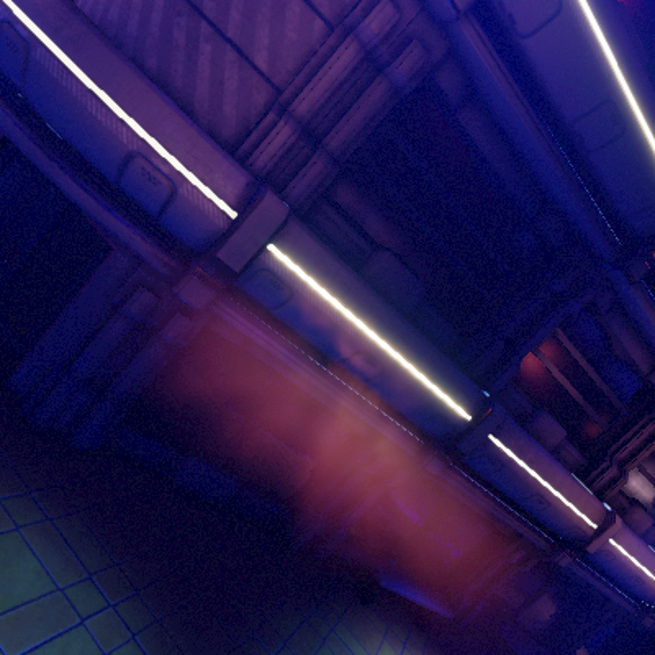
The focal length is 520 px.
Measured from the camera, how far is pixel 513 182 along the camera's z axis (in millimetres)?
8415

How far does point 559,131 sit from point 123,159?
5800 millimetres

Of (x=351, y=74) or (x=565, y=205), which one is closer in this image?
(x=351, y=74)

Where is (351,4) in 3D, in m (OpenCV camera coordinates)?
(0.32, -3.96, 6.86)

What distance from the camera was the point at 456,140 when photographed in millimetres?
8086

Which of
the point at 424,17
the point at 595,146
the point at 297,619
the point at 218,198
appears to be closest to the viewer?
the point at 218,198

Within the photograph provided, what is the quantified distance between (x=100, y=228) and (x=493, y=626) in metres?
13.3

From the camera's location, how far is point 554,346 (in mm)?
10161

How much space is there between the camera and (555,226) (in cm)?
872

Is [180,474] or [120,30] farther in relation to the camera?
[180,474]

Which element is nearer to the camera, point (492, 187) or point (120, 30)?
point (120, 30)

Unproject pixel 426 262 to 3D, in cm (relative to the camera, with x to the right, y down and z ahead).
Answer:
(168, -104, 877)

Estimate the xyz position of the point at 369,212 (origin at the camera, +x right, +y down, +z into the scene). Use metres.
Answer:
(0.67, -1.73, 8.20)

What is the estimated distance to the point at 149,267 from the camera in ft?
23.8

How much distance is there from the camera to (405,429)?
8996 millimetres

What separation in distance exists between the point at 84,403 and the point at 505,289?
7.07 metres

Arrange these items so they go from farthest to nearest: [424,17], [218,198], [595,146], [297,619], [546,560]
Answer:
[546,560]
[297,619]
[595,146]
[424,17]
[218,198]

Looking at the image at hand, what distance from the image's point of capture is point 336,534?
9.93 m

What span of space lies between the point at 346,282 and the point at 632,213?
4710 millimetres

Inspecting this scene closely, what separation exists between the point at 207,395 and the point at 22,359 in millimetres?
2700

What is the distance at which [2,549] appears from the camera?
224 inches

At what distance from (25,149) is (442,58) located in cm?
539

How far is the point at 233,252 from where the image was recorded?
21.5 feet
